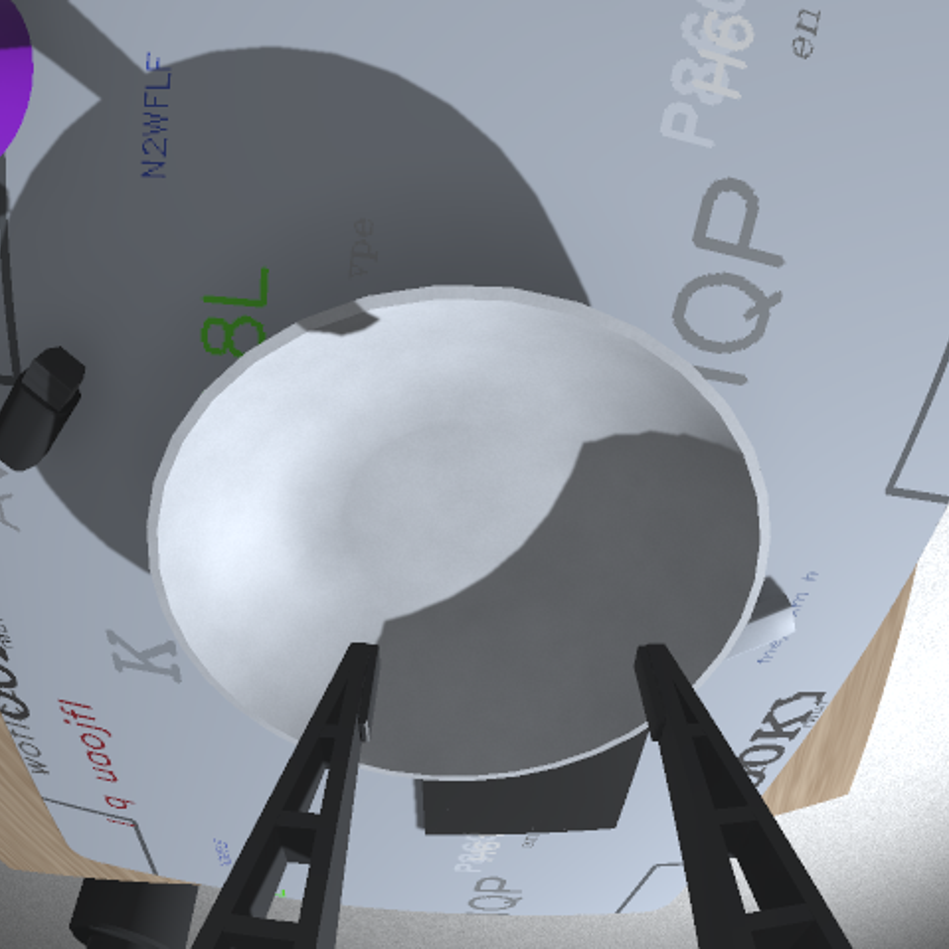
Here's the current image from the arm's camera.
Looking at this frame, how far are the fingertips from the plug seen at (766, 625)? A rough figure will do.
Answer: 0.13 meters
Which gripper-frame move puts the fingers right at the plug seen at (36, 410)? A rough figure will do.
Answer: left by 0.13 meters, up by 0.04 meters and forward by 0.05 meters
Give me the depth of the tile. A rough figure will do.
Answer: 0.30 meters
lateral/vertical alignment correction for the tile
A rough figure will do.
Answer: right by 0.02 meters and down by 0.16 meters
